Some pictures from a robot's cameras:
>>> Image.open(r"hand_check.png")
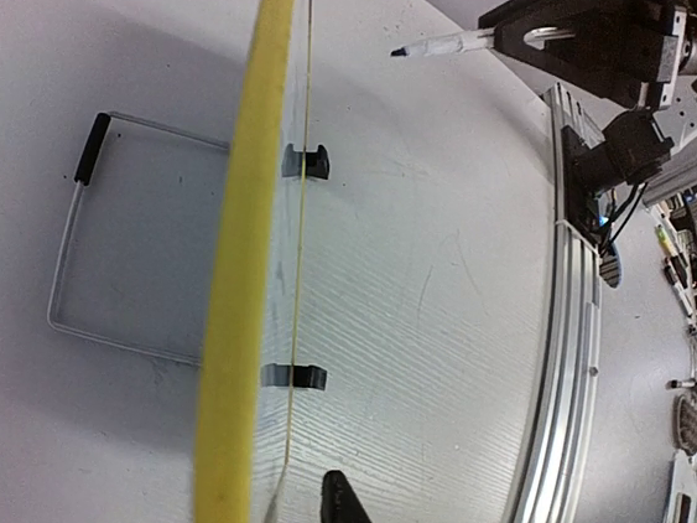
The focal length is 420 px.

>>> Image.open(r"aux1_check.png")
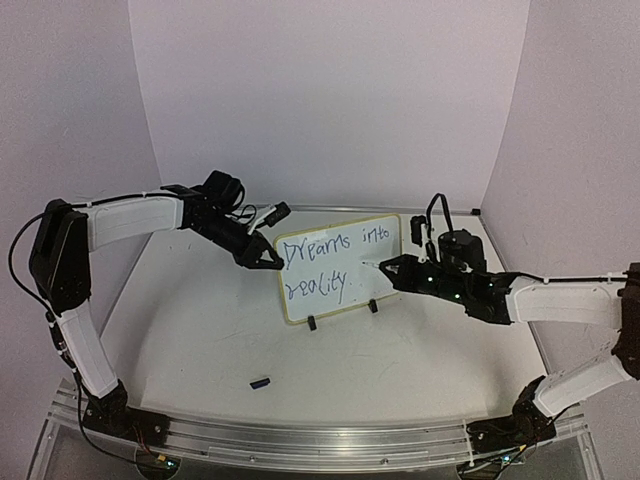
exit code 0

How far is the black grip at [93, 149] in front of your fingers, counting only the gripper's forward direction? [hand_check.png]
200 mm
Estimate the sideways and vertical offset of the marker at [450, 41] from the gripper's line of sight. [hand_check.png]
right 72 mm and up 111 mm
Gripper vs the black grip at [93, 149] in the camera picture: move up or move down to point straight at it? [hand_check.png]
up
